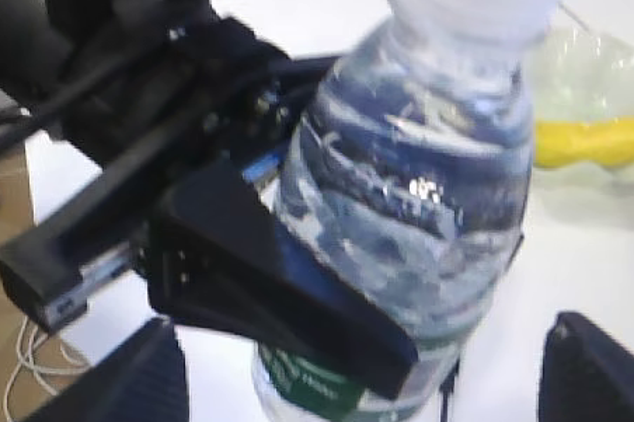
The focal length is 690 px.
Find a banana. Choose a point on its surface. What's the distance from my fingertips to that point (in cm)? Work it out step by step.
Where the fingertips would meet: pixel (360, 333), depth ≈ 12.1 cm
Banana: pixel (617, 139), depth ≈ 59.7 cm
Ahead = object depth - fingertip depth = 59.7 - 12.1 = 47.6 cm
Right of the fingertips ≈ 21.8 cm
Down from the fingertips ≈ -6.8 cm
Total distance = √(ahead² + right² + down²) = √(47.6² + 21.8² + (-6.8)²) = 52.8 cm
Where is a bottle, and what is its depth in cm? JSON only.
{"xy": [408, 174], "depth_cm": 18.7}
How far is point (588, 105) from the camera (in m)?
0.707
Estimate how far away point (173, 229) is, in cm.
19.9
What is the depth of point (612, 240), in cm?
57.7
